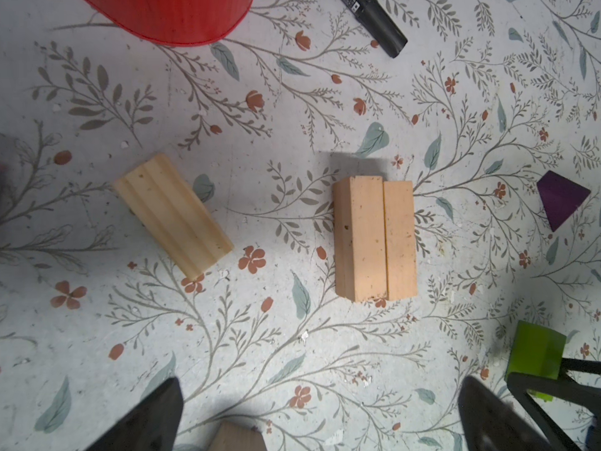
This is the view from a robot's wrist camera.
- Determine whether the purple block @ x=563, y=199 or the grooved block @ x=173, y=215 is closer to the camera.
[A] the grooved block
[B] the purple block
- A
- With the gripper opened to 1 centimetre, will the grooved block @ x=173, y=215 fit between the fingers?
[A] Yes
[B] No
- B
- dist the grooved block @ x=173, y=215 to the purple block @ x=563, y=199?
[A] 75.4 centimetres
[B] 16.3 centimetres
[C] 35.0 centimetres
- C
